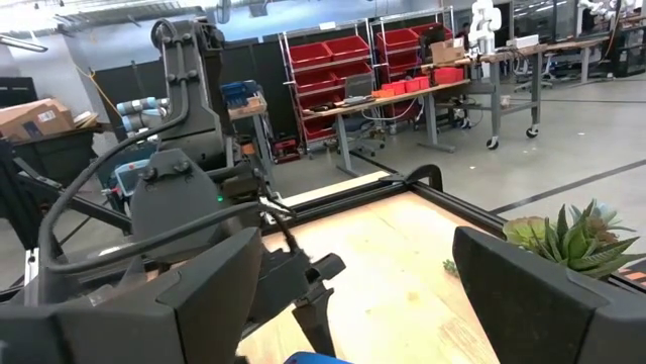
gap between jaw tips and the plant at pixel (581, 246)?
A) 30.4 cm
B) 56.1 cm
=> A
